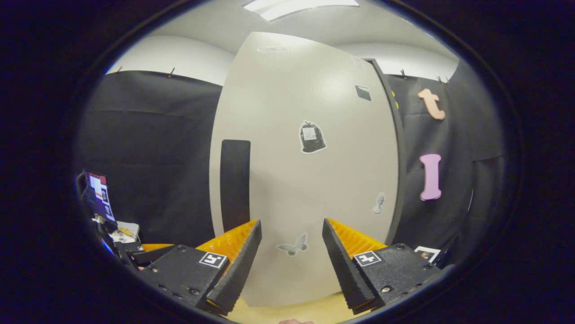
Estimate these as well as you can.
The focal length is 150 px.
[request] From the camera's viewpoint, is point (x=384, y=116) closer in than the door at (x=310, y=180)?
[reply] No
[request] i need the depth for point (x=175, y=198)
[reply] Roughly 56.9 cm
[request] Tell me whether point (x=244, y=263) is closer to the camera than point (x=335, y=184).
[reply] Yes
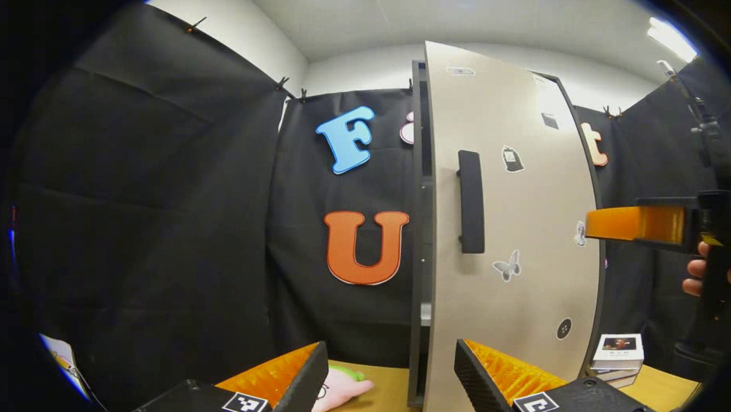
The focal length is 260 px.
[request] From the camera's viewpoint, is point (x=352, y=74) closer in than the pink soft toy at (x=338, y=390)?
[reply] No
[request] i need the depth for point (x=384, y=312)
[reply] Roughly 77.3 cm
[request] Tell me whether point (x=243, y=262) is closer to the camera than point (x=342, y=74).
[reply] Yes
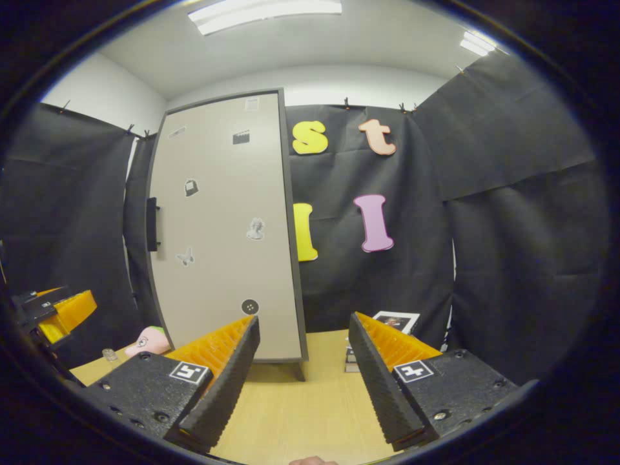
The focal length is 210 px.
[request] From the camera's viewpoint, is point (x=349, y=192) closer in than point (x=382, y=351)?
[reply] No
[request] i need the depth for point (x=374, y=278)
[reply] Roughly 86.8 cm
[request] Tell me whether point (x=448, y=325) is closer to the camera than the handle at (x=151, y=224).
[reply] No
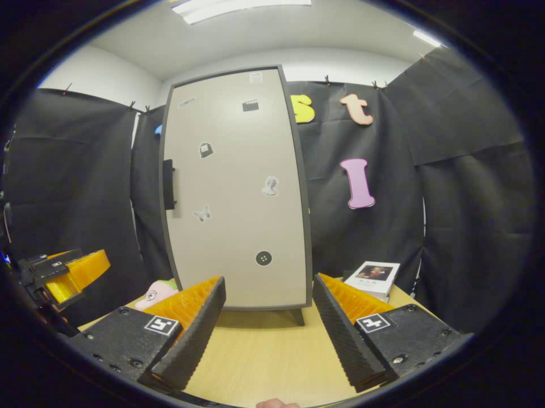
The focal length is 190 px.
[request] From the camera's viewpoint, is the pink soft toy at (x=155, y=293) closer in than point (x=406, y=226)?
[reply] Yes
[request] i need the depth for point (x=294, y=196)
[reply] Roughly 40.6 cm
[request] Tell me whether point (x=225, y=144) is closer to the camera than the box at (x=373, y=277).
[reply] Yes
